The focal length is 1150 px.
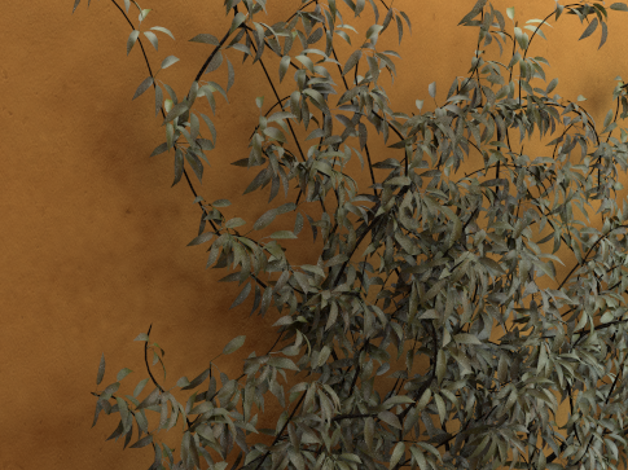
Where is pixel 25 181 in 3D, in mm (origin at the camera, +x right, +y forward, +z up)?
(-679, 2698, 125)

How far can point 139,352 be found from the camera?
2903 millimetres

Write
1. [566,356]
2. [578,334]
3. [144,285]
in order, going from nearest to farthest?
1. [144,285]
2. [566,356]
3. [578,334]

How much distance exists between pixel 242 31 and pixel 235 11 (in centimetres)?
6

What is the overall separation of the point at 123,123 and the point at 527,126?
1198 mm

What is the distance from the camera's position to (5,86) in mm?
2654

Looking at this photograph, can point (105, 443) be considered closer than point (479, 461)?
Yes

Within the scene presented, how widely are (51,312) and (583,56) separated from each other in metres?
2.02

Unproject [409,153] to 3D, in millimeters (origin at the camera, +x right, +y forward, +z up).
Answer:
(242, 2891, 206)

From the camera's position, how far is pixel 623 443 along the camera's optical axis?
12.4 feet

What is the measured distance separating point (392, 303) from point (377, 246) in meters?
0.36

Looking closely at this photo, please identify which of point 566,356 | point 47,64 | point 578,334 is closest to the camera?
point 47,64

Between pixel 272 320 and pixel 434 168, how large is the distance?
2.35 ft

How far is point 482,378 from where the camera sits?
10.2ft

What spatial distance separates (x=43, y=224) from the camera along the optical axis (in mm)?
2732

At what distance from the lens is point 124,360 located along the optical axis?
2.88 meters

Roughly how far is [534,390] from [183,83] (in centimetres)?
119

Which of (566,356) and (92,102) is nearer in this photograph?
(92,102)

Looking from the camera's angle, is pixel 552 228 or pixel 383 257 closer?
pixel 383 257

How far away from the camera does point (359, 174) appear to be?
3286 mm

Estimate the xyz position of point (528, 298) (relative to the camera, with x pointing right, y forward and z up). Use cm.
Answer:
(69, 373, -20)

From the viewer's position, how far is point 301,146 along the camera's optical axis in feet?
10.4

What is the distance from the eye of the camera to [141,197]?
288 centimetres
